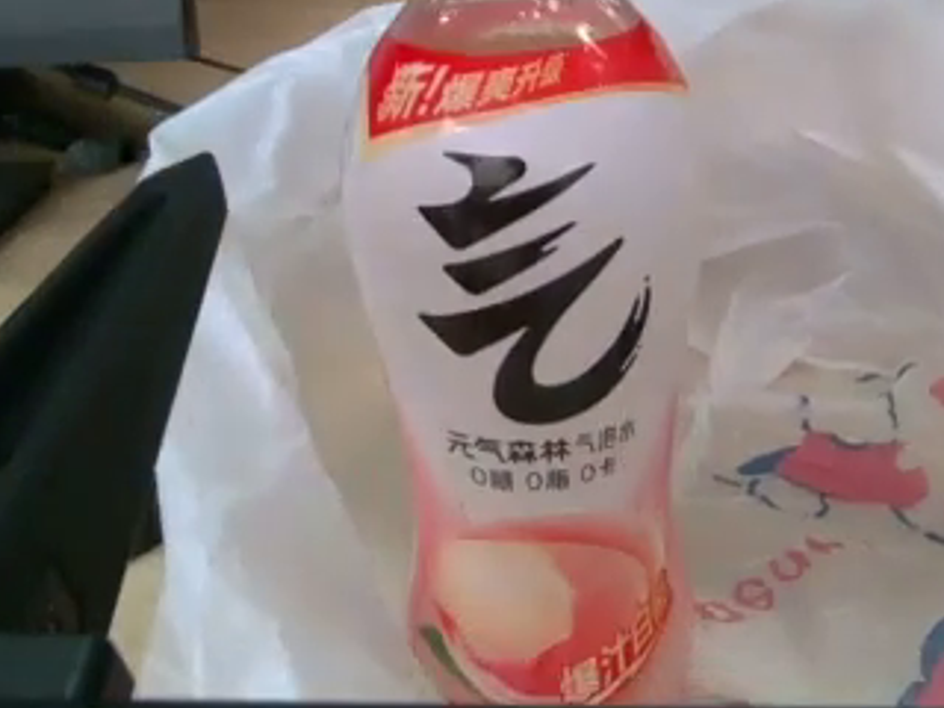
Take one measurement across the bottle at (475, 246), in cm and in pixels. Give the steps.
True size ≈ 5.8 cm
Opposite edges: (352, 246), (694, 246)
Size in pixels = 694 - 352 = 342 px
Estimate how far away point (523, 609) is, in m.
0.19
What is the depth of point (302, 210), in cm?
25.4
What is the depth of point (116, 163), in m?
0.57
